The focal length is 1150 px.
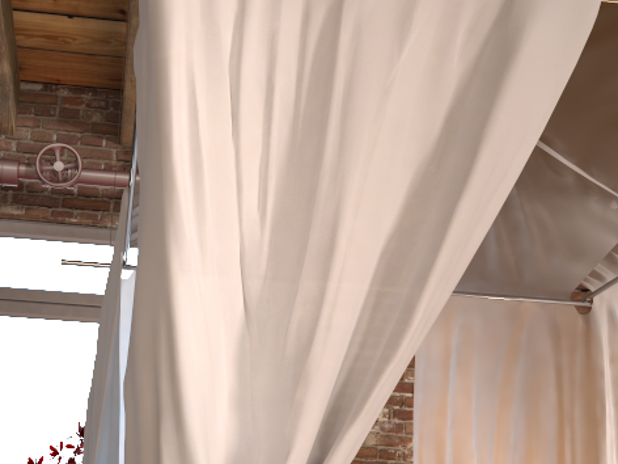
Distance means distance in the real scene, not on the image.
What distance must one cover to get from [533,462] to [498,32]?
97.9 inches

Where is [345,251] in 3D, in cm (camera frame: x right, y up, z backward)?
(6, -3, -203)

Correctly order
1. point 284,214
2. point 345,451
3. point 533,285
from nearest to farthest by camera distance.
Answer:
1. point 345,451
2. point 284,214
3. point 533,285

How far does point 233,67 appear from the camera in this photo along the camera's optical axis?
214 centimetres

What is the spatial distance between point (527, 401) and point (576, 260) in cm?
57

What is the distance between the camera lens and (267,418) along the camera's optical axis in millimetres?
1973

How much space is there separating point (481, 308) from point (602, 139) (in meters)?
0.93

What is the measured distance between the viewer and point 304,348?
6.47 feet

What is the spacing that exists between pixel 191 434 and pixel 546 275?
2.76 meters

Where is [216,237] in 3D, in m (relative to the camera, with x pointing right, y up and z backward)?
(-0.16, -0.01, -2.05)

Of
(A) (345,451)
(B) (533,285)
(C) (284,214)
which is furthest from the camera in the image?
(B) (533,285)

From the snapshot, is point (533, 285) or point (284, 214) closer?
point (284, 214)

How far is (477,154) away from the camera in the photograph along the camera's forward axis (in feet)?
6.95

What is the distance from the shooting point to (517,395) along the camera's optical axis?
174 inches

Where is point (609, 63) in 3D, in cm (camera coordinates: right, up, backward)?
(90, 50, -367)

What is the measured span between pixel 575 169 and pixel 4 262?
2.93 m

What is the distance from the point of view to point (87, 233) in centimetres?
568

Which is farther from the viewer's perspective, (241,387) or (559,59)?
(559,59)

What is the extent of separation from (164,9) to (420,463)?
2602mm

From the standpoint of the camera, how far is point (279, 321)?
2044 mm

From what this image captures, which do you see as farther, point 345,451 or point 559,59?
point 559,59

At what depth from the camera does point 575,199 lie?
3999 millimetres

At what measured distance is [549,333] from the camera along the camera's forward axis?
450cm
